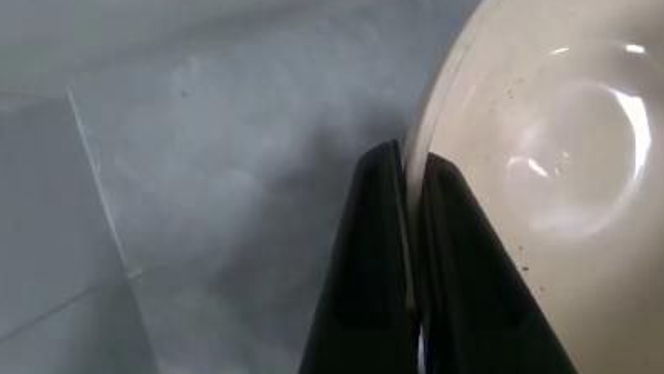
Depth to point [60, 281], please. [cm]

60.5 cm

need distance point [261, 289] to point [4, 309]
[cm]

28.6 cm

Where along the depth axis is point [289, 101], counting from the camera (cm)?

67.6 cm

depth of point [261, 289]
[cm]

70.7 cm

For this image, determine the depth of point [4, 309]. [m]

0.520 m

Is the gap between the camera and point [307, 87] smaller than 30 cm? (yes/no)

no

